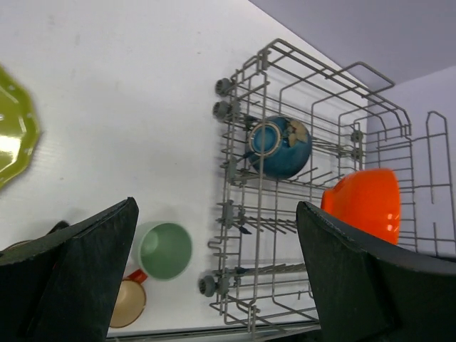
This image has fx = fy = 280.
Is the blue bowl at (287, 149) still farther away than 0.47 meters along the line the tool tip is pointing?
nope
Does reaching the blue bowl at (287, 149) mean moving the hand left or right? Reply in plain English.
That's right.
